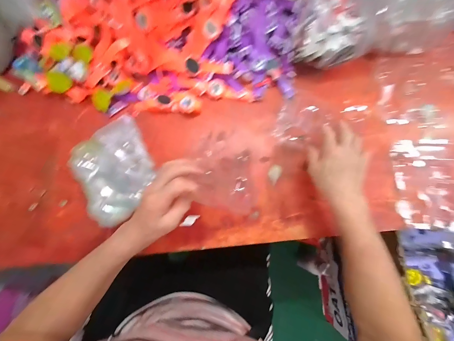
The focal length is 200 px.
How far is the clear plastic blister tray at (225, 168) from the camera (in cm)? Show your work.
Edges: (238, 130), (238, 214)
True size ≈ 16.8 cm
Size in the image = 214 - 130 = 84 px
Distance = focal length · true size / size in the image = 200 · 16.8 / 84 = 40.0 cm
